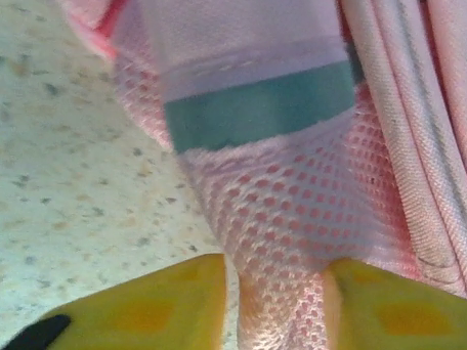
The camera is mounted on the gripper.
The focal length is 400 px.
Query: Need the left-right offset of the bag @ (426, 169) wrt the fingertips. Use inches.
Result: Right 1.8 in.
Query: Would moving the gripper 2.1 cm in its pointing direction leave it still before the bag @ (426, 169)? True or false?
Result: True.
